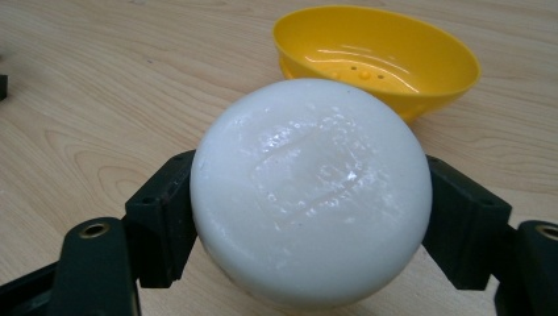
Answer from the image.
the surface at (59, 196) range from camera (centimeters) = 20.1
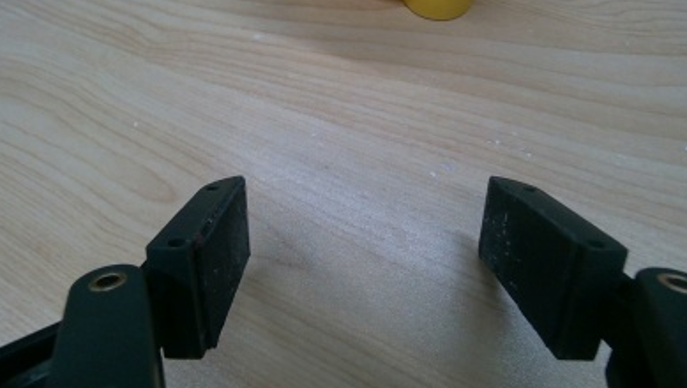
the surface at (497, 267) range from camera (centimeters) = 10.0
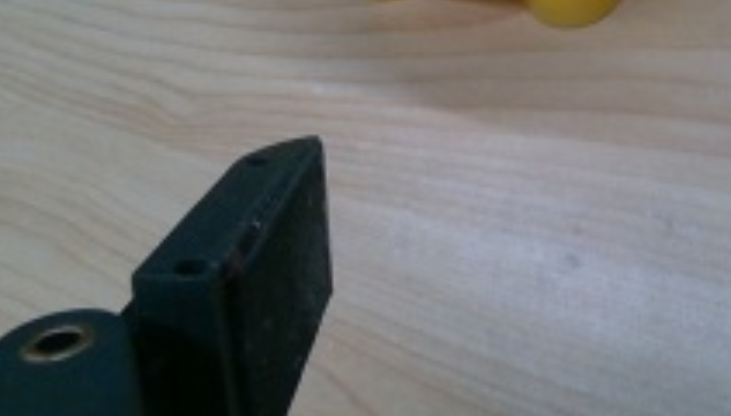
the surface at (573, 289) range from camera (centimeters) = 15.9
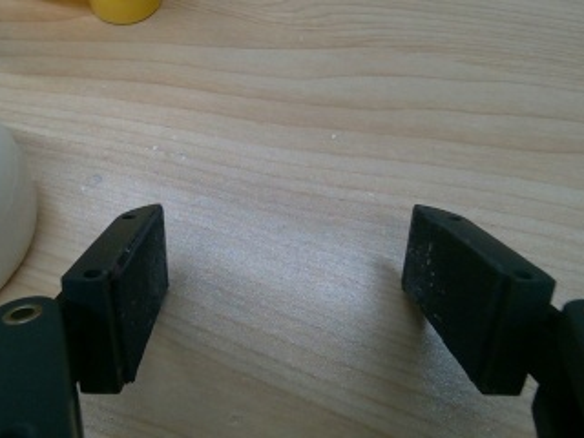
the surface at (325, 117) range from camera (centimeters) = 13.7
